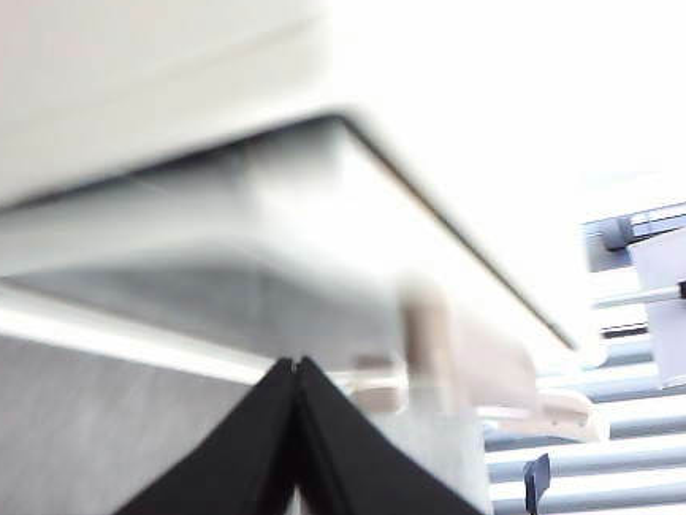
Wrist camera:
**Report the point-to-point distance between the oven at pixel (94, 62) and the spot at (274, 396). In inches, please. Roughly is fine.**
3 inches

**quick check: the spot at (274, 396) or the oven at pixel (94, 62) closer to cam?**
the spot at (274, 396)

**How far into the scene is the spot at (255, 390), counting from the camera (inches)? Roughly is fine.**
5 inches

